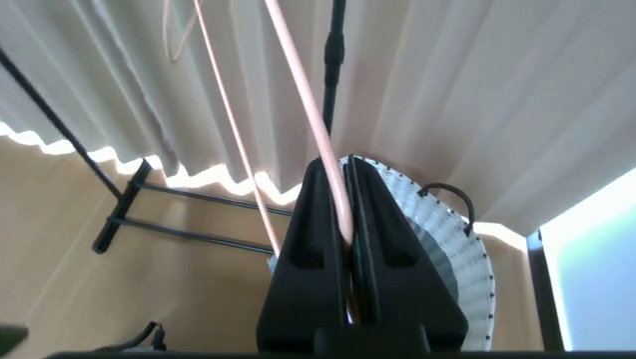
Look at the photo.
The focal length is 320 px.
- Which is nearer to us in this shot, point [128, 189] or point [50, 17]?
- Point [50, 17]
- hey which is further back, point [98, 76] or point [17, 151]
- Point [17, 151]
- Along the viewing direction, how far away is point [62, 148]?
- About 123.9 cm
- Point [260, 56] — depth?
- About 77.7 cm
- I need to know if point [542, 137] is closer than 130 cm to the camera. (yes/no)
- Yes
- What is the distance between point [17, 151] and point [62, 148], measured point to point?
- About 20.6 cm
